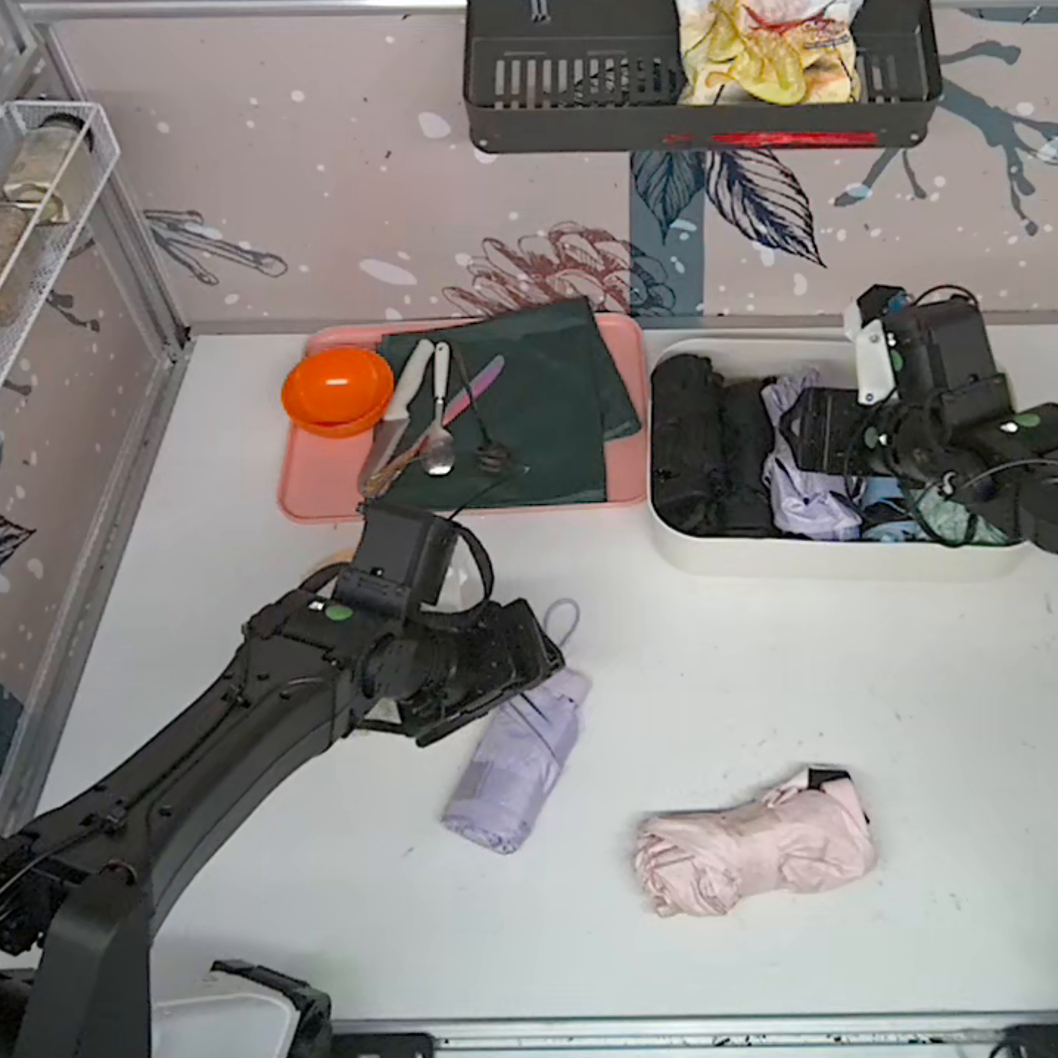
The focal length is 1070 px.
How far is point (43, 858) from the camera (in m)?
0.44
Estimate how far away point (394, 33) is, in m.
1.02
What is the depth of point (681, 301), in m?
1.26
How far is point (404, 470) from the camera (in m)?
1.10
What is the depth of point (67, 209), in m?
0.88
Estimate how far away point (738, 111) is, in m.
0.89
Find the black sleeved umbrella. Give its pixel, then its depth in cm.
(685, 389), 104.0 cm
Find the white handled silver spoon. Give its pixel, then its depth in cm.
(438, 450), 111.8 cm
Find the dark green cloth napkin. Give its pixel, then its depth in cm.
(510, 411), 114.7 cm
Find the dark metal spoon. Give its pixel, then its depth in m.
(491, 456), 1.094 m
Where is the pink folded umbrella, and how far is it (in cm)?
(814, 830), 81.4 cm
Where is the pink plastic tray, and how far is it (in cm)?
(357, 335), 122.1 cm
